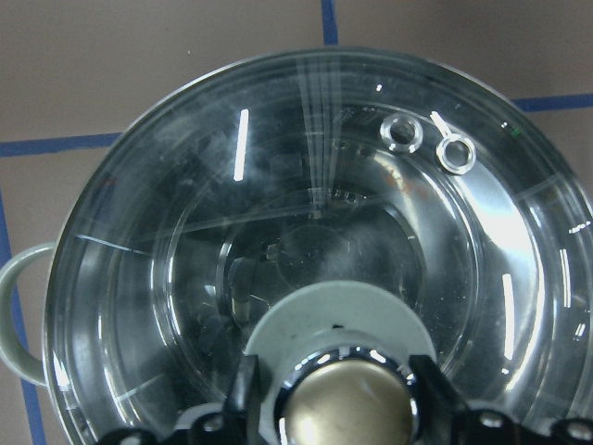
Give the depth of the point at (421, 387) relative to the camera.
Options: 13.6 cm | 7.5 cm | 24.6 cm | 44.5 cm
13.6 cm

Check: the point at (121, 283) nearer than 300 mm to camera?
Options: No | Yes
Yes

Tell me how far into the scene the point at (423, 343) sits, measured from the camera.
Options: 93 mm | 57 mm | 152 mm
152 mm

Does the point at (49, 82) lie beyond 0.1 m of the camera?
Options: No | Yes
Yes

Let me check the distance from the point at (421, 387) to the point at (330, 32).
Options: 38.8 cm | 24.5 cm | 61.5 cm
24.5 cm

